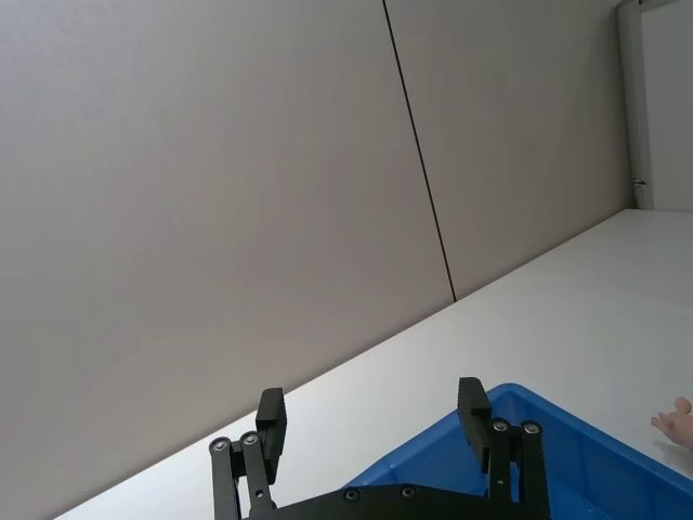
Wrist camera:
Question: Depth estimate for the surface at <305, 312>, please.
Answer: 53.3 centimeters.

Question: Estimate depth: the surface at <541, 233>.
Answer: 71.0 centimeters.

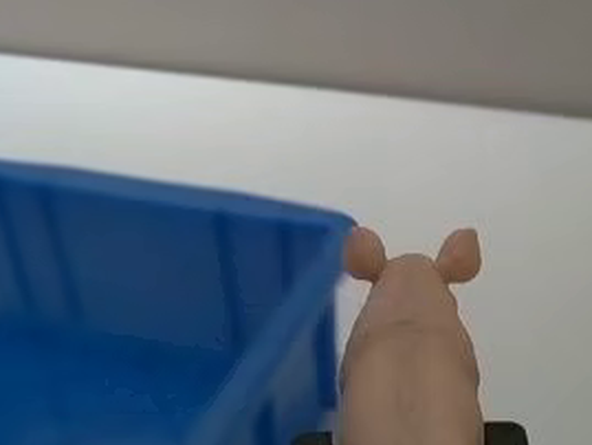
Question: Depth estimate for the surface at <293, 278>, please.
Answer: 31.0 centimeters.

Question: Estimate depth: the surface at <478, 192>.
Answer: 44.0 centimeters.

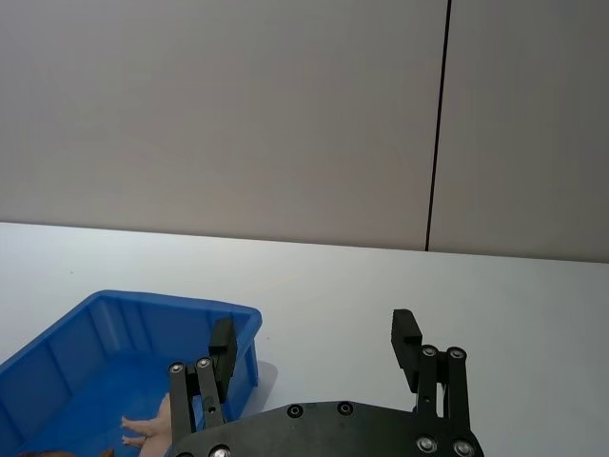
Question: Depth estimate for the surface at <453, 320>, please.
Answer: 40.6 centimeters.

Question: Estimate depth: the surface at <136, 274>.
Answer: 52.1 centimeters.

